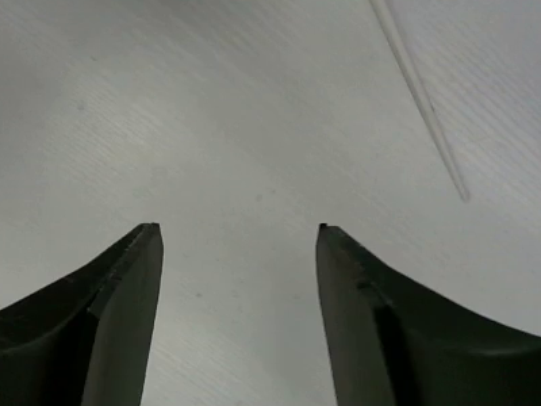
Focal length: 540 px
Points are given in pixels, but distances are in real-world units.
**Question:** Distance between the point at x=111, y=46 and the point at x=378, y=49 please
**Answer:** ~0.125 m

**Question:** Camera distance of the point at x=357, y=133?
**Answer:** ~0.256 m

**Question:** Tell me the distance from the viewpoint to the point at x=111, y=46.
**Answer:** ~0.246 m

